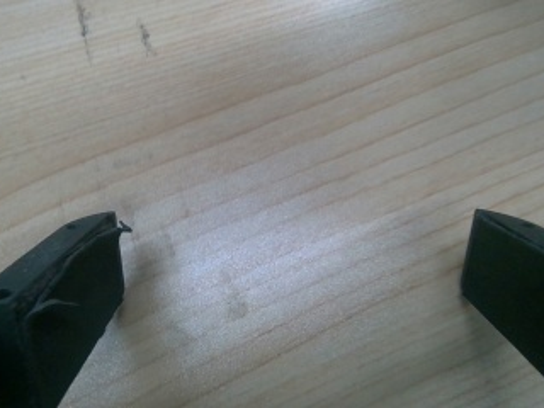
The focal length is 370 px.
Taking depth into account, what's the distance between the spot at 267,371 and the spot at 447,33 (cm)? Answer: 13.1cm
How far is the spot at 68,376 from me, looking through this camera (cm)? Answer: 6.8cm
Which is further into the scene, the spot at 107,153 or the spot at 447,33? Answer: the spot at 447,33
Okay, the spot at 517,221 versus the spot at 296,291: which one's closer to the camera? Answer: the spot at 517,221
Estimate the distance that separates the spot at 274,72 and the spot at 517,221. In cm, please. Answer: 8.6cm
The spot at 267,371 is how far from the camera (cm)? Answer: 9.6cm
